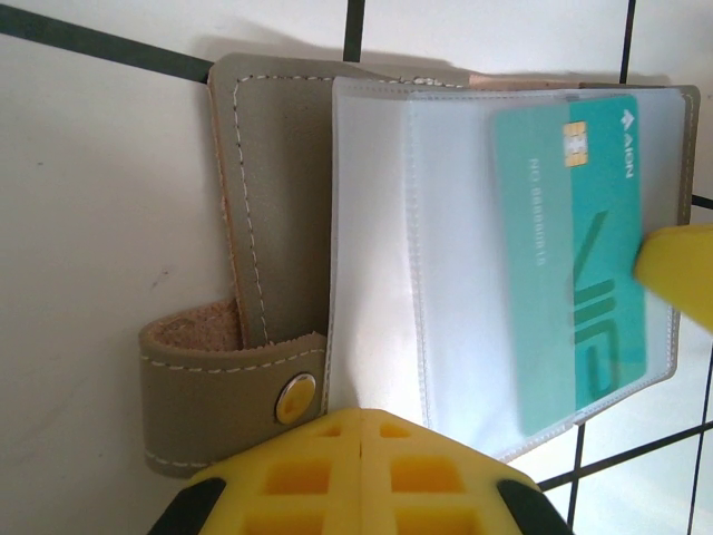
In this image, the depth of the single card holder at (280, 201) is roughly 79 millimeters.
Checking the point at (541, 235) against the point at (282, 129), the farther from the camera turns out to be the point at (541, 235).
The distance between the lens and the point at (42, 386) is 67 millimeters.
Between the point at (501, 126) and the point at (97, 32), the object deeper in the scene is the point at (501, 126).
The camera is separated from the point at (111, 21) by 67 millimeters.
